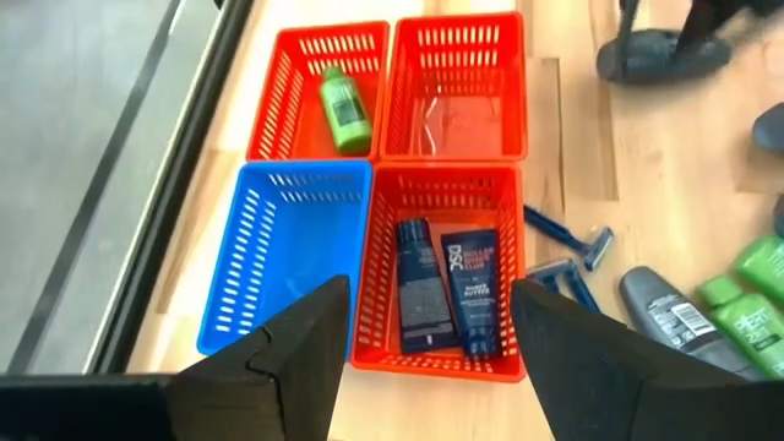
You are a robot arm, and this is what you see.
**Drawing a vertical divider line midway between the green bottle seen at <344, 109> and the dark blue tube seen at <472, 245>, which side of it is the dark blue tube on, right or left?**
right

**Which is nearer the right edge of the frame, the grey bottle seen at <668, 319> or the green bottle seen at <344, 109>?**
the grey bottle

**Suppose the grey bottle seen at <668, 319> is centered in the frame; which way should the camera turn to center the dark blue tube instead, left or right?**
left

